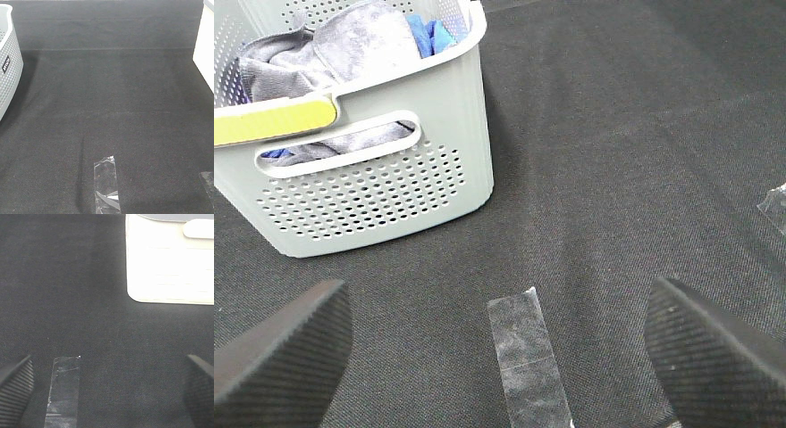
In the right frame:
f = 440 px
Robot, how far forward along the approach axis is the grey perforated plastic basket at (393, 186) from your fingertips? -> 26.0 centimeters forward.
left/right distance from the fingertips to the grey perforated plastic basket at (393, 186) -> Should be 8.7 centimeters left.
